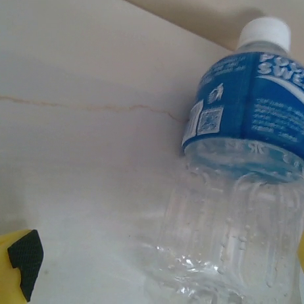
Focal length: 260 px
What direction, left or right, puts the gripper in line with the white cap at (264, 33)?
From what I can see, right.
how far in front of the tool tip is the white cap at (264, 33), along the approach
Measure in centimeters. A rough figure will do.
Approximately 9 cm.
